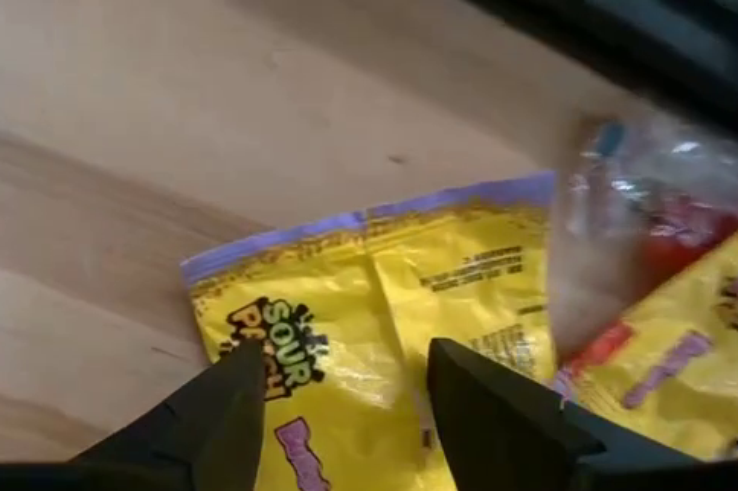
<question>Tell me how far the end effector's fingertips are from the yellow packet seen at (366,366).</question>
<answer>0.3 cm.</answer>
